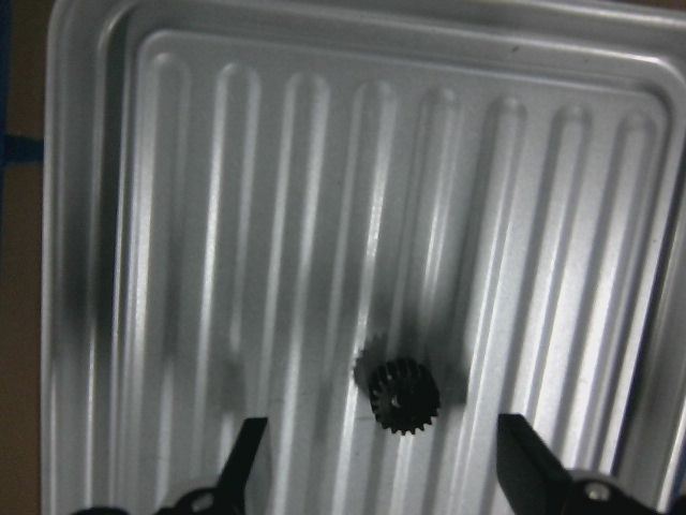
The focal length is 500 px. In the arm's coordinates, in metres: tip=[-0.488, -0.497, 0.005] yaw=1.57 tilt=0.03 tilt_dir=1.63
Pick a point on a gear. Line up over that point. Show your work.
Gear: at (403, 392)
Going straight down, the gripper lands at: (379, 426)
Offset right in the image ≈ 0.007 m
Offset up in the image ≈ 0.017 m
Image right, in the arm's axes = (cos(yaw), sin(yaw)) = (cos(1.57), sin(1.57)) = (0.001, 1.000)
Image up, in the arm's axes = (-sin(yaw), cos(yaw)) = (-1.000, 0.001)
Move = offset right · image right + offset up · image up = 0.007 · (0.001, 1.000) + 0.017 · (-1.000, 0.001) = (-0.017, 0.007) m
Target = tip + move = (-0.488, -0.497) + (-0.017, 0.007) = (-0.505, -0.490) m
Distance to move = √((-0.017)² + 0.007²) = 0.018 m
Lined up to begin with (within 0.02 m)? 0.018 < 0.02, so yes
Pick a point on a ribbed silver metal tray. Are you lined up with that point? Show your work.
Ribbed silver metal tray: at (286, 182)
Going straight down, the gripper lands at: (379, 426)
Offset right in the image ≈ -0.027 m
Offset up in the image ≈ 0.081 m
Image right, in the arm's axes = (cos(yaw), sin(yaw)) = (cos(1.57), sin(1.57)) = (0.001, 1.000)
Image up, in the arm's axes = (-sin(yaw), cos(yaw)) = (-1.000, 0.001)
Move = offset right · image right + offset up · image up = -0.027 · (0.001, 1.000) + 0.081 · (-1.000, 0.001) = (-0.081, -0.027) m
Target = tip + move = (-0.488, -0.497) + (-0.081, -0.027) = (-0.569, -0.524) m
Distance to move = √((-0.081)² + (-0.027)²) = 0.085 m
Lined up (within 0.02 m)? 0.085 ≥ 0.02, so no
